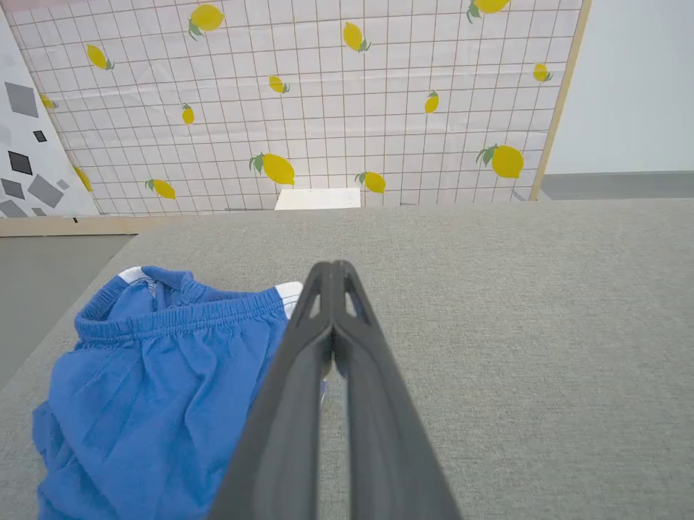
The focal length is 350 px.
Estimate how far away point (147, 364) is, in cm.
20.6
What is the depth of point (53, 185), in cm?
100.6
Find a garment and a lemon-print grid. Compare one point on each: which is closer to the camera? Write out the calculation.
Garment: pixel (157, 378), depth ≈ 20.4 cm
Lemon-print grid: pixel (350, 125), depth ≈ 84.9 cm
Depths: 20.4 < 84.9
Answer: garment
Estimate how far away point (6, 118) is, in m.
0.89
